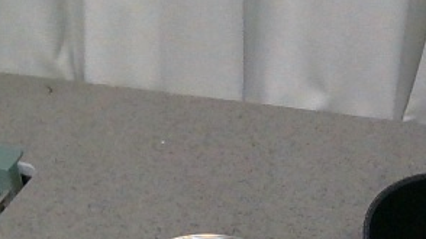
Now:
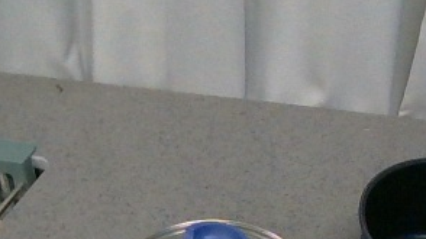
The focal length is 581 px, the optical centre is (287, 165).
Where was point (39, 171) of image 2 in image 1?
[26, 178]
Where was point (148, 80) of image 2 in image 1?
[142, 81]
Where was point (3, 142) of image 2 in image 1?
out of view
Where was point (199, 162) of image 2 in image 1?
[194, 170]
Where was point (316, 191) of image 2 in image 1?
[317, 203]
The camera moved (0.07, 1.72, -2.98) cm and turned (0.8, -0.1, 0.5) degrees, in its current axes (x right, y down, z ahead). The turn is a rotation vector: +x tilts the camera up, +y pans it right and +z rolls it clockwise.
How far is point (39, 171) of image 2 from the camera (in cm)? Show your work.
Match in image 1: (26, 178)
Lens distortion: small
Corrected for the turn = (26, 178) rotated by (-0.8, 0.1, -0.5) degrees = (27, 188)
Parallax in y = 188 − 171 = 17 px
Pixels from centre = 188 − 165 = 23 px
Depth = (focal length × move down − pixels from centre × move ahead) / parallax = (581 × 1.72 − 23 × (-2.98)) / 17 = (999.32 − (-68.54)) / 17 = 1067.86 / 17 = 62.8 cm
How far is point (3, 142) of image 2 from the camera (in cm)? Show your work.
Match in image 1: out of view, so can't triangulate
Depth ≈ 62.4 cm
